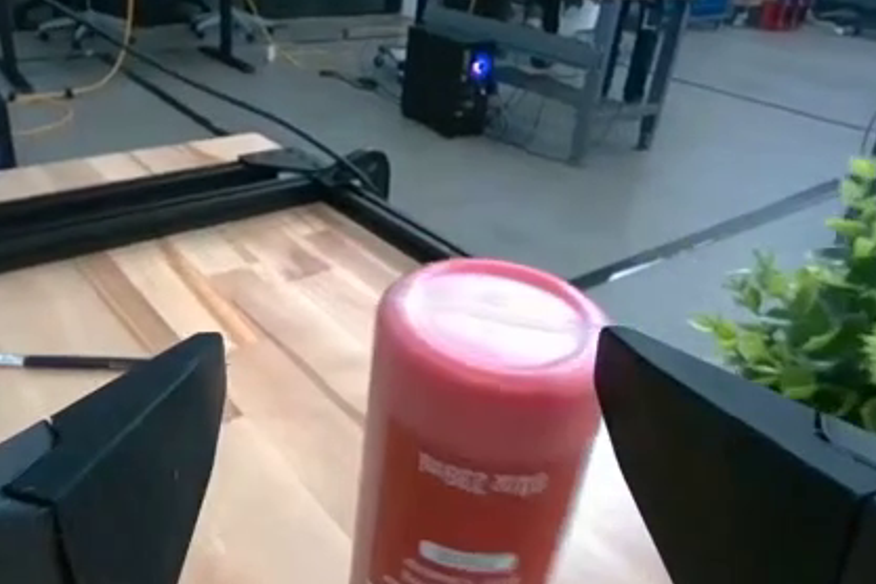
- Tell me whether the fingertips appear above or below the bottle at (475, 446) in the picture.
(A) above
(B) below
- (A) above
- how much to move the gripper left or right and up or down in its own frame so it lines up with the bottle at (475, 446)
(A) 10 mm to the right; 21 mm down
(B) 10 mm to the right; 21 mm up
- (A) 10 mm to the right; 21 mm down
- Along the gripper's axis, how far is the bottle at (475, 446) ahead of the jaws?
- 7 mm.
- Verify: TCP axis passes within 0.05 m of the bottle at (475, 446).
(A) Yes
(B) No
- (A) Yes
